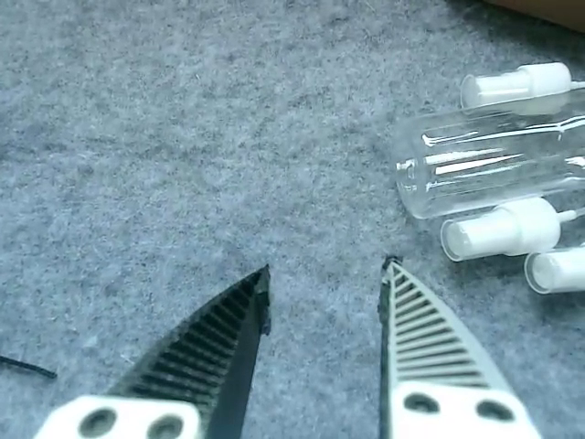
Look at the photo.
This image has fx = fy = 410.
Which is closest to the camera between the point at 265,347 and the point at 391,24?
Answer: The point at 265,347
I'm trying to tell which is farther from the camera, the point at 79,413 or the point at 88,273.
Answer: The point at 88,273
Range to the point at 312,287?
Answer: About 7.0 inches
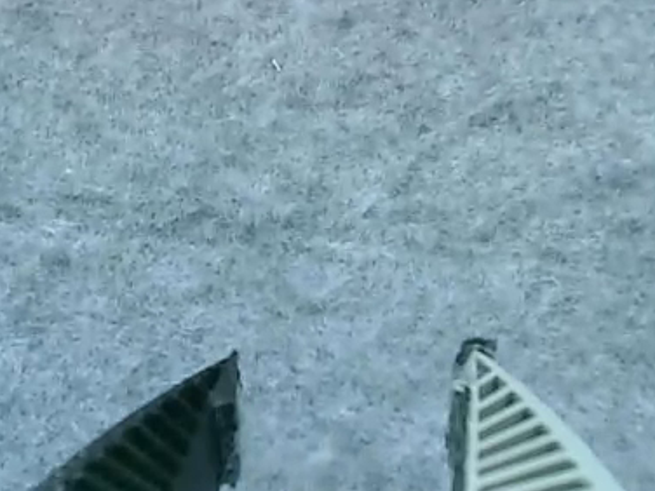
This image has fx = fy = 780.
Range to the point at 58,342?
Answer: About 6.9 inches
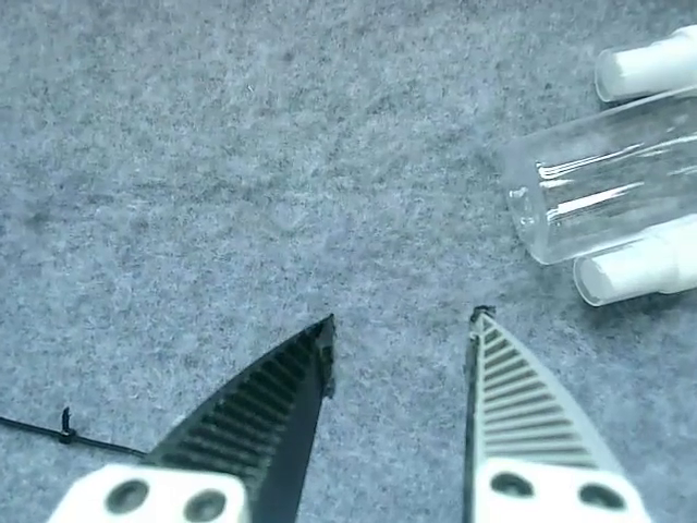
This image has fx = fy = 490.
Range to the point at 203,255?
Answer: About 7.6 inches
